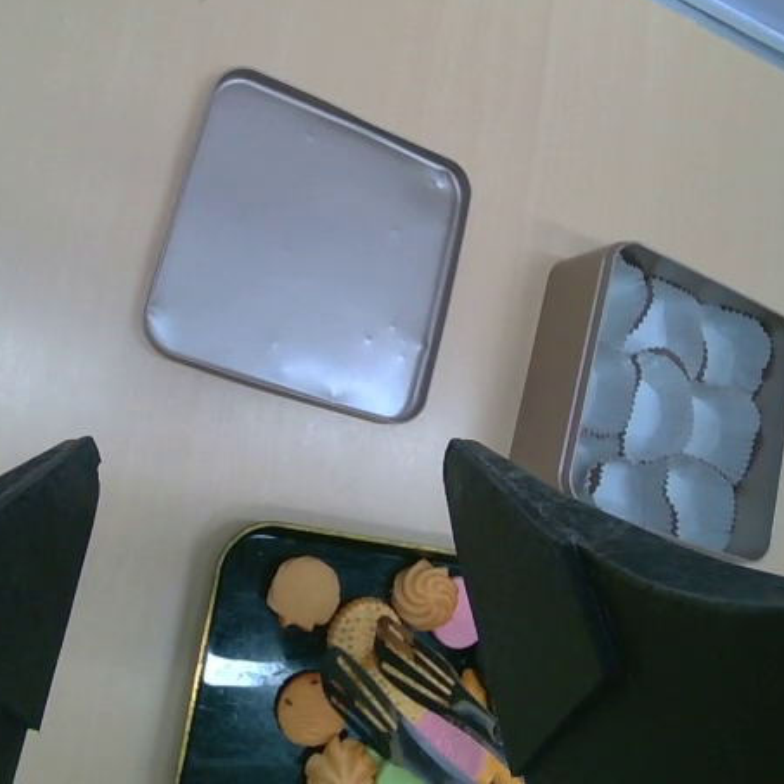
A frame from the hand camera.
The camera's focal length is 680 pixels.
If you cut the photo in half but wanted to keep the part of the black tray near (232,741), which half would you throw away, left or right?
A) right
B) left
A
Relative to the black tray near (232,741), is steering to the right a move away from or toward it?
A) away from
B) toward
A
